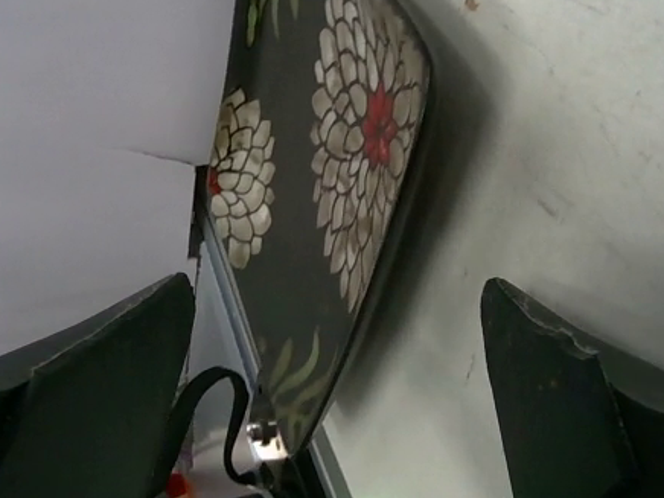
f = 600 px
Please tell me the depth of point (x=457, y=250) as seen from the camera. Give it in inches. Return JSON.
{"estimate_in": 7.2}
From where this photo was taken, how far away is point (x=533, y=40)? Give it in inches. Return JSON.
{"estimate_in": 5.8}
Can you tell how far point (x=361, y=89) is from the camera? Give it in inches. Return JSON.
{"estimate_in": 8.5}
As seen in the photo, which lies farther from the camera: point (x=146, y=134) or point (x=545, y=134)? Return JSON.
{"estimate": "point (x=146, y=134)"}
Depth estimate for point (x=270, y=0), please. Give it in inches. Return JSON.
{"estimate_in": 11.1}
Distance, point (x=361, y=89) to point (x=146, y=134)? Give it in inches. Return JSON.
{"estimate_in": 12.3}
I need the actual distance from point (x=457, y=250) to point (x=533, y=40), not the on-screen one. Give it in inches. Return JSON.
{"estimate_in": 2.6}
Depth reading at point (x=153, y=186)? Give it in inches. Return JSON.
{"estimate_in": 20.3}
